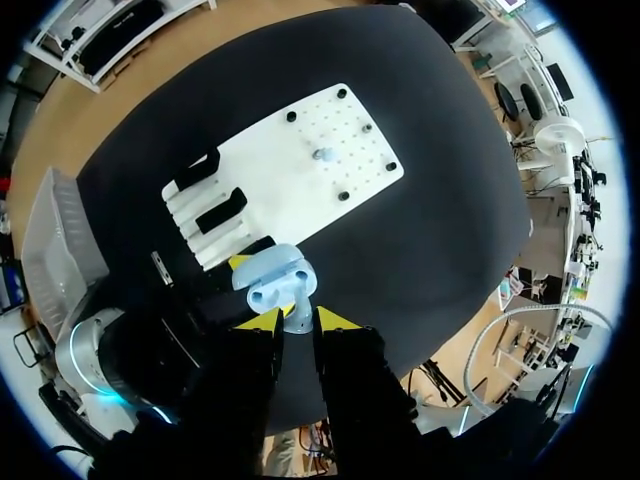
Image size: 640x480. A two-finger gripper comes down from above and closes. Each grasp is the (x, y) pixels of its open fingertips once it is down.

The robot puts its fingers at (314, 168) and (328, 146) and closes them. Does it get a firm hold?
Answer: Yes

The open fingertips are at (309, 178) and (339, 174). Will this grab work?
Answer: No

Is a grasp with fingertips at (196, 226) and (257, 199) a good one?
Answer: Yes

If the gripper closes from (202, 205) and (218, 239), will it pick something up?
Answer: Yes

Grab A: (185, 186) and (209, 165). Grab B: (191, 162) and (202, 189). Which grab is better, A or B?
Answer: B

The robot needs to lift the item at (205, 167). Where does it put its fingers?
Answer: [[195, 158], [209, 185]]

